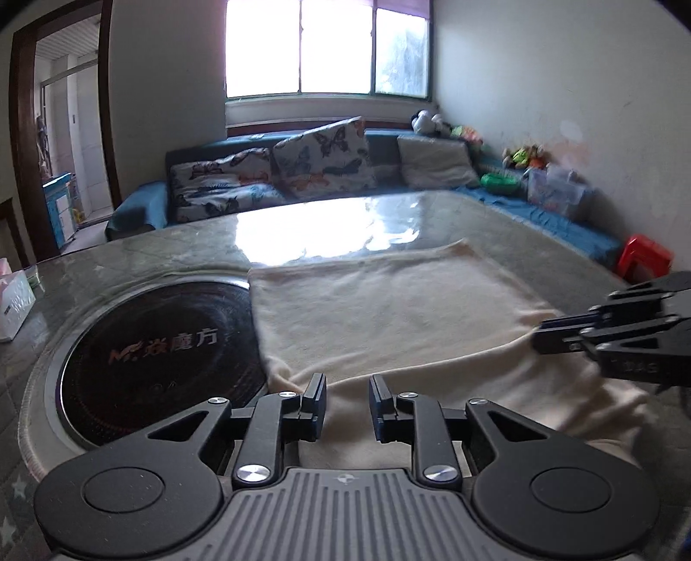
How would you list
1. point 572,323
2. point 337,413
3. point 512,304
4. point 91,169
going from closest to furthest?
point 337,413 < point 572,323 < point 512,304 < point 91,169

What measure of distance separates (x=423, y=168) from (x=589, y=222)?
1.22 meters

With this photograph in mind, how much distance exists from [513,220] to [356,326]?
0.45 meters

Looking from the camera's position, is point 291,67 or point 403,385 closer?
point 403,385

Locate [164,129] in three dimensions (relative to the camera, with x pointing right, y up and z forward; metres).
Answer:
(-1.142, 1.089, 1.549)

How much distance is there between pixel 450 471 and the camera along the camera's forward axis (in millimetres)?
64

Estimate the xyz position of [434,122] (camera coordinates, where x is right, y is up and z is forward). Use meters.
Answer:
(0.670, 1.401, 2.143)

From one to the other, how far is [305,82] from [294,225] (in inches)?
102.75

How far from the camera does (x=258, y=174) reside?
5.688 ft

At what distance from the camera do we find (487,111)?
7.217 ft

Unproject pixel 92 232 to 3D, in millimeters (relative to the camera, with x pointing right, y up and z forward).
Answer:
(-2617, 729, 2469)

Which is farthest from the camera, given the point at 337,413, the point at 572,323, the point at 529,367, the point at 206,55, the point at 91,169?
the point at 91,169

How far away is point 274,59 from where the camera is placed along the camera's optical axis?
83.33 inches

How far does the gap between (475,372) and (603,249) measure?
1.65 m

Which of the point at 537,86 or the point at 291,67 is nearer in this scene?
the point at 537,86

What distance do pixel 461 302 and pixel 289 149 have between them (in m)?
1.80

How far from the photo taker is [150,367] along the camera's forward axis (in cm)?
23.4

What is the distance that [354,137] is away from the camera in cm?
186.0

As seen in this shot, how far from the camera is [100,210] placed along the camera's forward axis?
3112 millimetres

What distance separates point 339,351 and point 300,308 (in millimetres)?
68

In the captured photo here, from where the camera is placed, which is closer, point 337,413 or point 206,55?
point 337,413

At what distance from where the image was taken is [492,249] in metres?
0.43

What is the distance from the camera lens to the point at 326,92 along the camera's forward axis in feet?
8.00
